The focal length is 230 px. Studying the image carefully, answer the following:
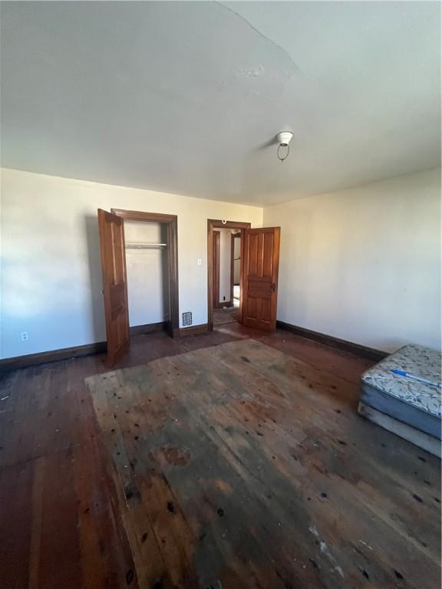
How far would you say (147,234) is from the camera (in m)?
4.34

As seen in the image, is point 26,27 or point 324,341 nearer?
point 26,27

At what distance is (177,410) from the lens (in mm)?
2244

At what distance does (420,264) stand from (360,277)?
0.72 meters

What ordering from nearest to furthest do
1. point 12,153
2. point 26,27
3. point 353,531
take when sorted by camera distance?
point 26,27
point 353,531
point 12,153

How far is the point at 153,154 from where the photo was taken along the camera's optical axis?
2.33 meters

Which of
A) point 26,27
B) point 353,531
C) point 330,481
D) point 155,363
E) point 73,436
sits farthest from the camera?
point 155,363

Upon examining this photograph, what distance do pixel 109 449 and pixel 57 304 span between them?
2240 millimetres

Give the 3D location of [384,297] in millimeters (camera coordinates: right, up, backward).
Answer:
(2272, -48, -3225)

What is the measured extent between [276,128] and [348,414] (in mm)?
2607

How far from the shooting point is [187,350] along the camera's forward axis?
144 inches

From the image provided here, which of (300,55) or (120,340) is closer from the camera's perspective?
(300,55)

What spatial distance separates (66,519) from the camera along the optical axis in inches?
52.2

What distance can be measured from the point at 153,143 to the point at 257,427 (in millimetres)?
2700

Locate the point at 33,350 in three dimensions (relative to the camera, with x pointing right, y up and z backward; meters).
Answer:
(-2.51, -0.75, -3.09)

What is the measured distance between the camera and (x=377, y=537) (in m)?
1.25

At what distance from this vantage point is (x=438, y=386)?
192 cm

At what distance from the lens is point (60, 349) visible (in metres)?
3.26

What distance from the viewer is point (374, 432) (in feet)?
6.55

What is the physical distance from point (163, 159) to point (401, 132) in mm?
2155

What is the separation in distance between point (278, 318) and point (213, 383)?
2563mm

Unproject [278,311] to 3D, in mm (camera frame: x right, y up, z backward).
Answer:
(1213, -362, -4848)

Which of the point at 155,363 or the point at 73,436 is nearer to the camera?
the point at 73,436
